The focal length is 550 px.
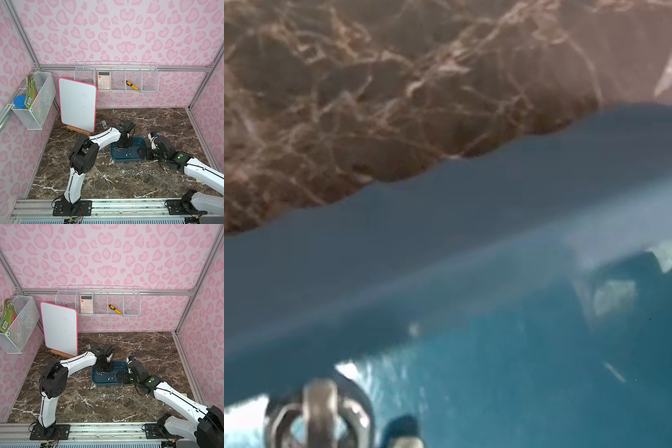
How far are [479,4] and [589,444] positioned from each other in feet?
0.342

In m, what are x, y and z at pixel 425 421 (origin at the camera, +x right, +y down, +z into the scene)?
(-0.006, 0.042, 0.127)

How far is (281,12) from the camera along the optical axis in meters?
0.093

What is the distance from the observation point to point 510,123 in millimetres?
120

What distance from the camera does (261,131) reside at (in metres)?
0.097

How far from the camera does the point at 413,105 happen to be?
109 millimetres

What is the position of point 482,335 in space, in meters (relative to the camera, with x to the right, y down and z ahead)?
(0.006, 0.023, 0.128)

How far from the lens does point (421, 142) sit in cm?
11.2

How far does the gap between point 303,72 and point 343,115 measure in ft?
0.036

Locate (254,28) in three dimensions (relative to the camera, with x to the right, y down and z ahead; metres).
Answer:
(-0.035, -0.033, 0.092)

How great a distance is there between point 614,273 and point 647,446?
0.049m

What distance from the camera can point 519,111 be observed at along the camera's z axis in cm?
12.0

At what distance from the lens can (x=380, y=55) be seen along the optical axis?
0.104 meters

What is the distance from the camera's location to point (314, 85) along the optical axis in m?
0.099

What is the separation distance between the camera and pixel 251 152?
9.7cm

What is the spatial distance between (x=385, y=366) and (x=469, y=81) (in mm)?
59
